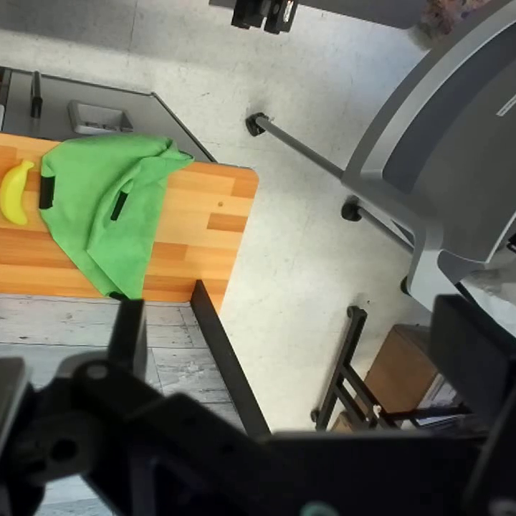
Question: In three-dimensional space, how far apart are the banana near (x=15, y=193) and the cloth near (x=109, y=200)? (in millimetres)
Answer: 126 mm

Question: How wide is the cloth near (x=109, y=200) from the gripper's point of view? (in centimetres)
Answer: 16.9 cm

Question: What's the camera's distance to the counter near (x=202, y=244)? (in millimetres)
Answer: 799 mm

